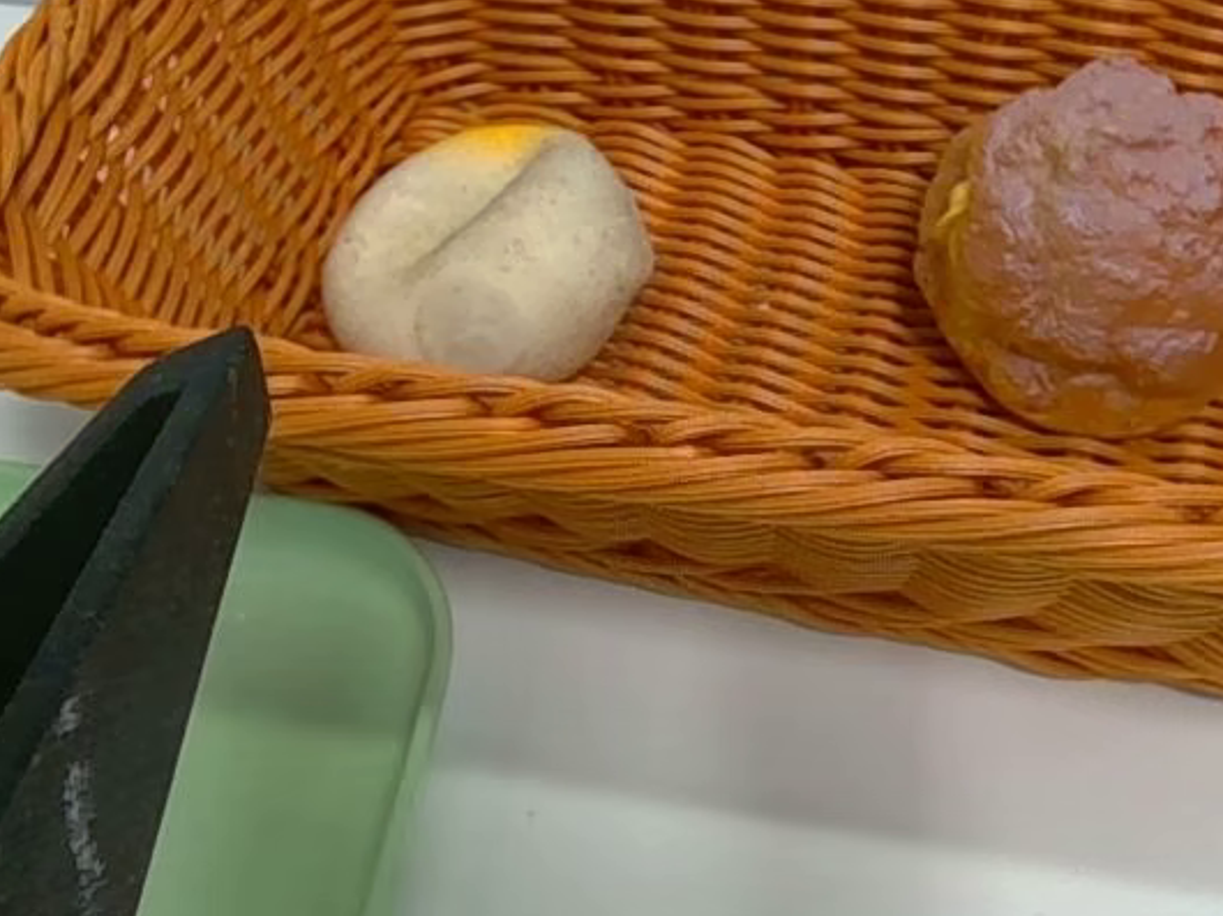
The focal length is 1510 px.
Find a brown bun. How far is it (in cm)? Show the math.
Location: (1104, 252)
Edge pixels: (1016, 415), (1178, 91)
Apparent span = √((1178 - 1016)² + (415 - 91)²) = 362 px
True span ≈ 7.1 cm
Depth = focal length × true span / apparent span = 1510 × 7.1 / 362 = 29.6 cm
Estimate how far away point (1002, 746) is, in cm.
29.6
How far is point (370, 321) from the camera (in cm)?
29.8
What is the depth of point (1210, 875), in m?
0.28
